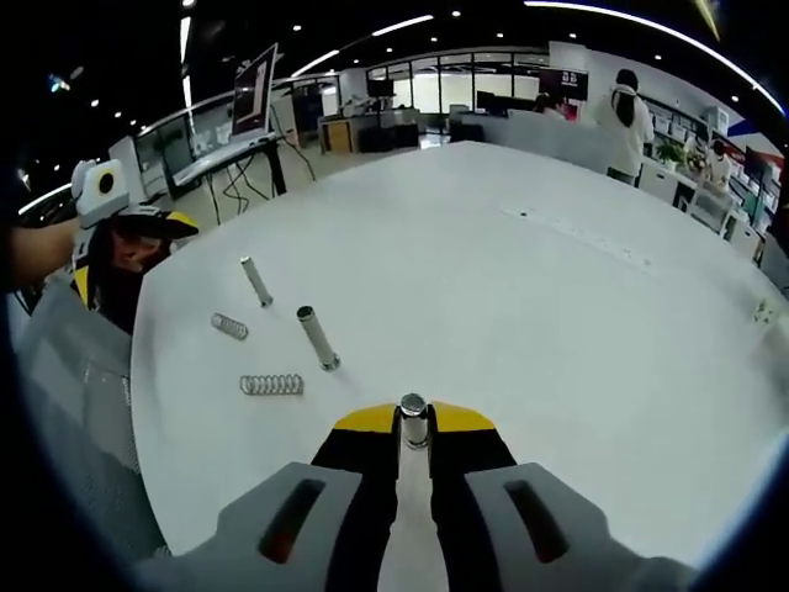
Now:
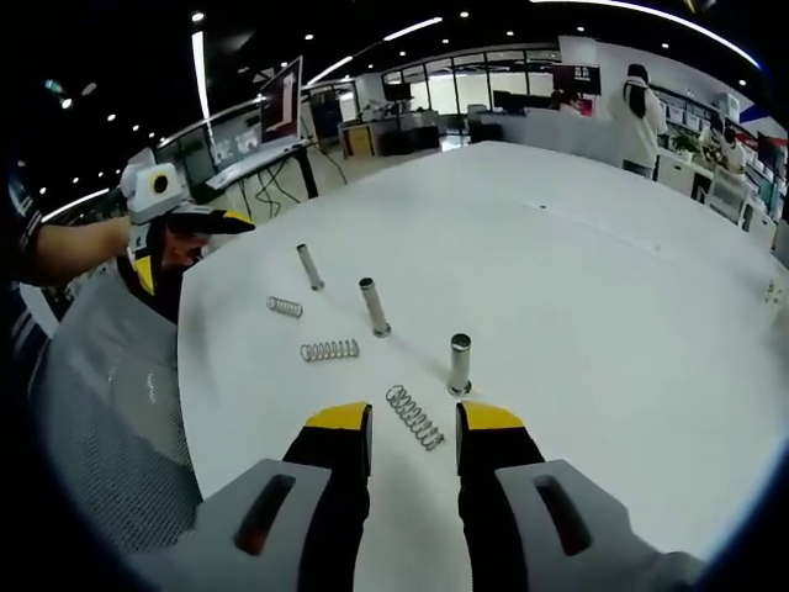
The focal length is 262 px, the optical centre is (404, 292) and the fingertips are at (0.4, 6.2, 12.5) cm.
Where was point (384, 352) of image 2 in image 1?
[330, 388]
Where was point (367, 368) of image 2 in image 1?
[312, 407]
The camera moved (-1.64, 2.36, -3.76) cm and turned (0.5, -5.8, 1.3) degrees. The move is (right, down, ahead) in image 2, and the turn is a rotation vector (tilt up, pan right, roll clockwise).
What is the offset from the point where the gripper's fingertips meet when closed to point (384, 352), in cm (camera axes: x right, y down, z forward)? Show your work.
Match in image 1: (330, 388)
Lens distortion: too large to triangulate
Estimated depth ≈ 21.7 cm
Right of the camera = (x - centre x) × depth / focal length = (384 - 404) × 21.7 / 262 = -1.7 cm
Down from the camera = (y - centre y) × depth / focal length = (352 - 292) × 21.7 / 262 = 5.0 cm
Offset = (right, down, depth) - fingertips = (-1.7, 5.0, 21.7) - (0.4, 6.2, 12.5) = (-2.1, -1.2, 9.2) cm
Between the fingers? no
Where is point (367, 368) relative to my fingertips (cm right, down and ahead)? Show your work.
Match in image 1: (312, 407)
Lens distortion: too large to triangulate
Estimated depth ≈ 20.6 cm
Right of the camera ≈ -3.0 cm
Down from the camera ≈ 6.2 cm
Offset = (right, down, depth) - fingertips = (-3.0, 6.2, 20.6) - (0.4, 6.2, 12.5) = (-3.4, 0.0, 8.1) cm
Between the fingers? no
